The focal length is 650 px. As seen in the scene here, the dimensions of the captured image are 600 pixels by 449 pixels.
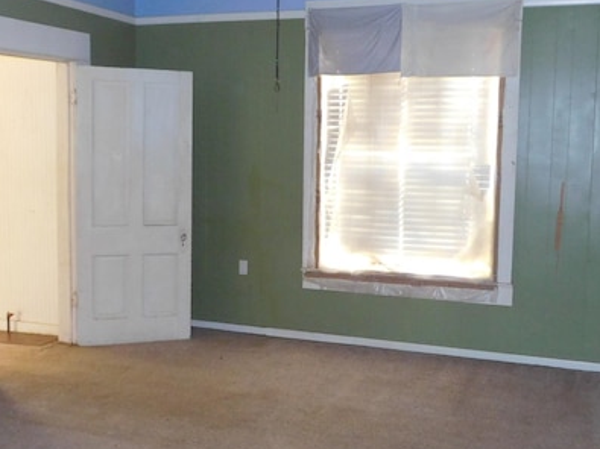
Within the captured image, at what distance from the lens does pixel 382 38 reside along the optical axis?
4.55 metres

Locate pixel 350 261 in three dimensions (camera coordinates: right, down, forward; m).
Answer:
(0.38, 0.28, 4.89)

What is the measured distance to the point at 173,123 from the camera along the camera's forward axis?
4792 mm

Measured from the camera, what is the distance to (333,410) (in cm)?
373

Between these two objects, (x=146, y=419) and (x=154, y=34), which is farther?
(x=154, y=34)

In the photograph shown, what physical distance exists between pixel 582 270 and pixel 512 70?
1421 mm

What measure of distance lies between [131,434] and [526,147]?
9.95 feet

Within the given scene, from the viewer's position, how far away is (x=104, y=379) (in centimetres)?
415

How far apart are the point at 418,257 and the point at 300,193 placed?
1.00 meters

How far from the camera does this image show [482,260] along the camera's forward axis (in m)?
4.57

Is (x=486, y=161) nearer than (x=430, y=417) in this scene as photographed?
No

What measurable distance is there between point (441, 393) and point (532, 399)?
1.74 feet

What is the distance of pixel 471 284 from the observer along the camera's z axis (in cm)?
455

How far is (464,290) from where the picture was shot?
15.0ft

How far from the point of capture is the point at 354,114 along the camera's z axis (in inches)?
186

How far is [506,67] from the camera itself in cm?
431

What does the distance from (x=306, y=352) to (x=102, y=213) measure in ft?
5.84

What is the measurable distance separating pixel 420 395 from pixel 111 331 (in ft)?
7.52

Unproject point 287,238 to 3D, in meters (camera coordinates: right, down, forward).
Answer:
(-0.09, 0.11, 5.01)

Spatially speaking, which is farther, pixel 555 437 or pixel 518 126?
pixel 518 126

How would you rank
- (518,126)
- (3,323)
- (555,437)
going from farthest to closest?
(3,323), (518,126), (555,437)

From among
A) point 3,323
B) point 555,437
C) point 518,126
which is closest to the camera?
point 555,437

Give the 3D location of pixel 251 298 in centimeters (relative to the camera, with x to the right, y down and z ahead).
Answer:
(-38, 58, 517)
